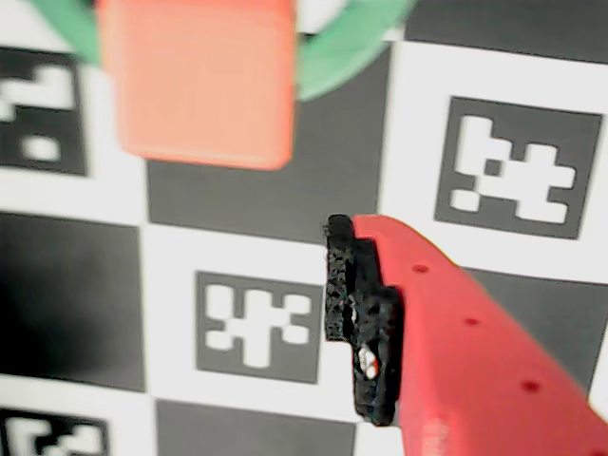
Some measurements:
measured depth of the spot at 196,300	18.9 centimeters
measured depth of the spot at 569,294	17.3 centimeters
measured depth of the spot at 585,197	15.9 centimeters
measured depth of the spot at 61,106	16.3 centimeters
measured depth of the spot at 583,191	15.9 centimeters
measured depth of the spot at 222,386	20.6 centimeters
